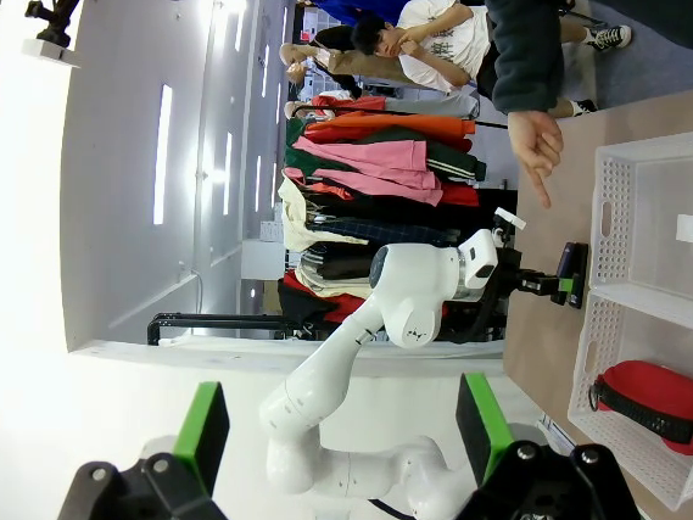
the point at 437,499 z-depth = 820mm
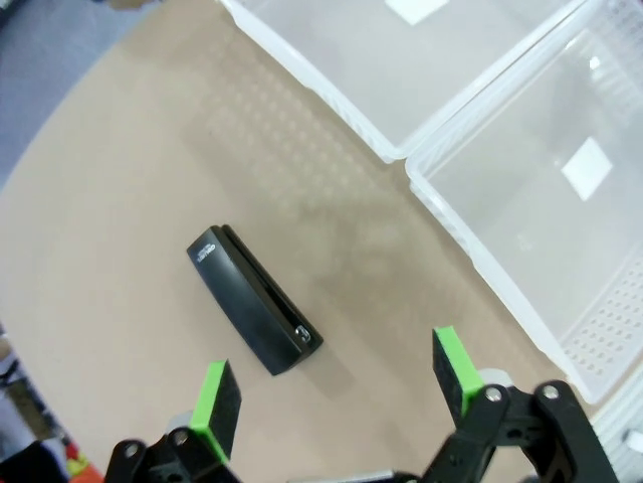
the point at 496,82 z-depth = 186mm
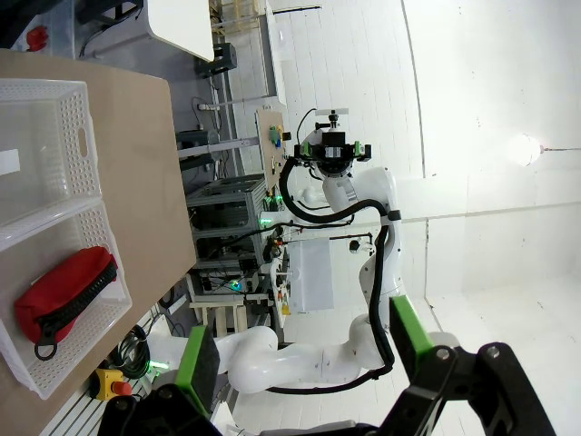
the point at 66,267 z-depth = 448mm
